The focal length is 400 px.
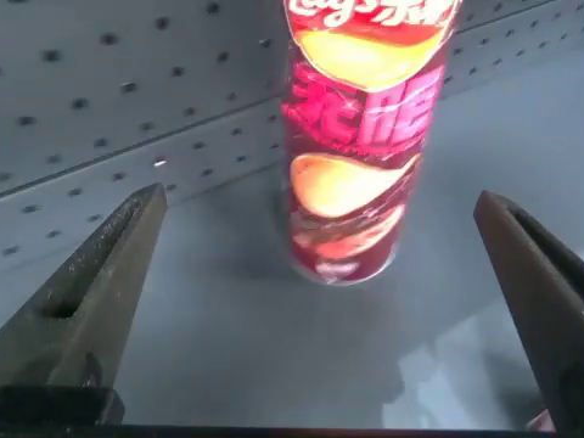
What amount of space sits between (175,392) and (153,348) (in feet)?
0.087

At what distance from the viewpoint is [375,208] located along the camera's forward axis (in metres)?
0.176

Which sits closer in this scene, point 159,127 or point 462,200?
point 159,127

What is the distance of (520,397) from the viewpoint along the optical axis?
0.196m

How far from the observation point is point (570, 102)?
0.323 m

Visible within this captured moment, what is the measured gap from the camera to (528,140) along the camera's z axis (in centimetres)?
29.7

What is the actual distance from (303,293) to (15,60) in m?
0.174

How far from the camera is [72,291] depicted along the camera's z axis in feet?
0.276

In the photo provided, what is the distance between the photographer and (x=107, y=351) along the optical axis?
0.287 feet

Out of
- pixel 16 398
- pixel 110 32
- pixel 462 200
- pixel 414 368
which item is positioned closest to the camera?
pixel 16 398

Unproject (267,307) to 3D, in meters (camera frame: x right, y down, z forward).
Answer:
(-0.014, 0.049, 0.223)

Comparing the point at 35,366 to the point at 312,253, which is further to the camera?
the point at 312,253

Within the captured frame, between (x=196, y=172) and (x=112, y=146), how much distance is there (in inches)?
2.14

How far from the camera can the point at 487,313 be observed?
0.220 m

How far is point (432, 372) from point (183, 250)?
156 millimetres

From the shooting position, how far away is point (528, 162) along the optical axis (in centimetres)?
28.5

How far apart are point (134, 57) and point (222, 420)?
17.6cm

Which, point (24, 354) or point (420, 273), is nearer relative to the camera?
point (24, 354)

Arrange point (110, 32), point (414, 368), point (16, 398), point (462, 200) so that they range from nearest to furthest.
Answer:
point (16, 398) → point (110, 32) → point (414, 368) → point (462, 200)

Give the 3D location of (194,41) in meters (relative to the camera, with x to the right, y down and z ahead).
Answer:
(-0.047, -0.085, 0.191)

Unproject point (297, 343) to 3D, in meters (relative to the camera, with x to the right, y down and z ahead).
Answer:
(0.003, 0.066, 0.211)

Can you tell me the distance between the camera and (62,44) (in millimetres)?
165

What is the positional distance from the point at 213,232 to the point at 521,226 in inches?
7.17
